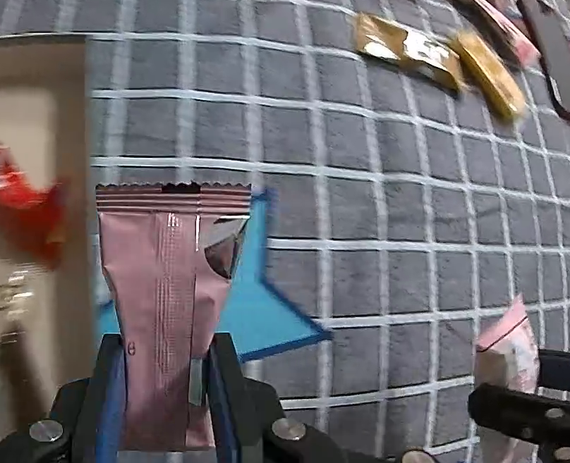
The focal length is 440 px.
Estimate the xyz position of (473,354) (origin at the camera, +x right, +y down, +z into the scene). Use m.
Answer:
(0.129, 0.077, 0.259)

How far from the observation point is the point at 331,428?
0.713 ft

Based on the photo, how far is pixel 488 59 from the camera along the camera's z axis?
12.29 inches

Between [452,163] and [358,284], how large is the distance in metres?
0.117

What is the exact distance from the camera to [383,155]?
26.5cm

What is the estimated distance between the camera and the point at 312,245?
0.236m

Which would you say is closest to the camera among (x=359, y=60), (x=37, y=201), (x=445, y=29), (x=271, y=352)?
(x=37, y=201)

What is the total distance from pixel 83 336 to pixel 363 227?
16.2cm

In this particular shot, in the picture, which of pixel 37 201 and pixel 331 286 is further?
pixel 331 286

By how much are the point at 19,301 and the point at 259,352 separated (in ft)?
0.401

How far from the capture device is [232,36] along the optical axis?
251 millimetres

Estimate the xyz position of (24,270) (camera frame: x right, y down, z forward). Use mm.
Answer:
(-124, 19, 181)

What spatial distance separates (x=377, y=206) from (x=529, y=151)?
7.04 inches

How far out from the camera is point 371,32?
0.286 m

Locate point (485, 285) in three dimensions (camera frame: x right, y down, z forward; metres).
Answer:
(0.140, 0.035, 0.273)

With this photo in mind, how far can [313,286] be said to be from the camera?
23.1 centimetres

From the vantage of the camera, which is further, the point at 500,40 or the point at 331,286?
the point at 500,40

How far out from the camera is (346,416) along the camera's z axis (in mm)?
221

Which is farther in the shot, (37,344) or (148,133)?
(148,133)

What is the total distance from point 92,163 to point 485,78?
297mm

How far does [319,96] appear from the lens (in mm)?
260

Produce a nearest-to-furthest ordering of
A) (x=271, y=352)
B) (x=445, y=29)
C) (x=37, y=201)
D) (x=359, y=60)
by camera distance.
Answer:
(x=37, y=201) < (x=271, y=352) < (x=359, y=60) < (x=445, y=29)
